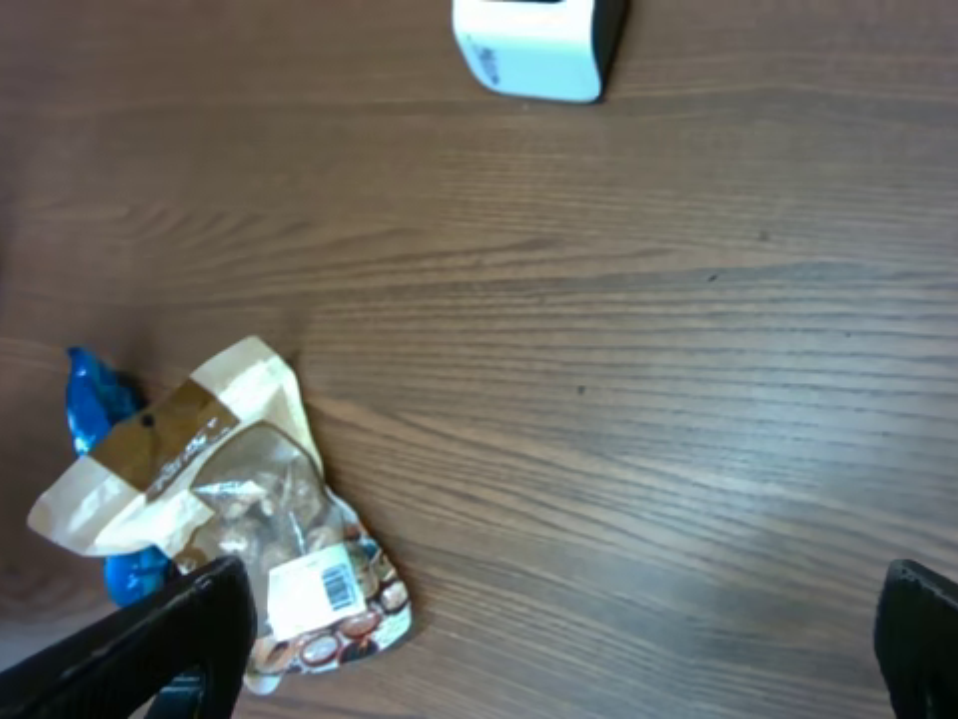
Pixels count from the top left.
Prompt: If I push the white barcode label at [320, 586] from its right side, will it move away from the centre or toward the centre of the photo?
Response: away from the centre

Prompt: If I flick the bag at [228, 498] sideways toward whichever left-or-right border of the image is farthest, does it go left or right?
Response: right

